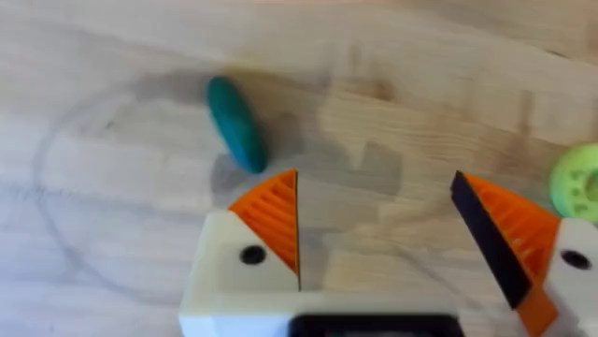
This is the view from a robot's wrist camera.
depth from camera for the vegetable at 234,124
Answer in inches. Roughly 11.0 in.
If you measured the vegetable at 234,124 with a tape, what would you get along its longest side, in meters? Roughly 0.088 m.
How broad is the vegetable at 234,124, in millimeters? Roughly 32 mm.
